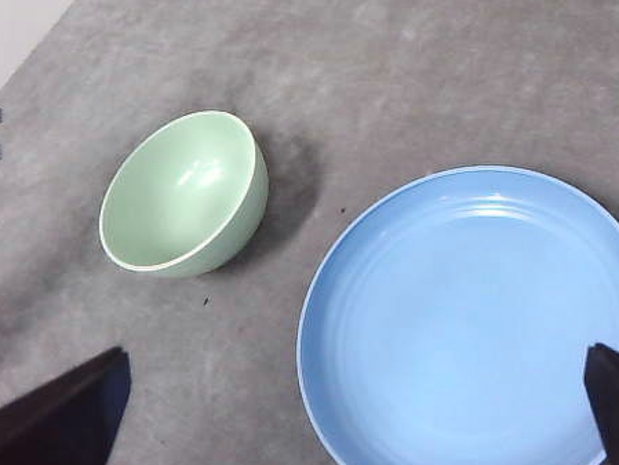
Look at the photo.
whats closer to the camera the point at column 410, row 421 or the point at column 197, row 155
The point at column 410, row 421
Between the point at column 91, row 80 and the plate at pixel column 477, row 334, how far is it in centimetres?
52.6 cm
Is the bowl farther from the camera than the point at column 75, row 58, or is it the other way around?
The point at column 75, row 58
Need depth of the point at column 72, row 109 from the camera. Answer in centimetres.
68.2 cm
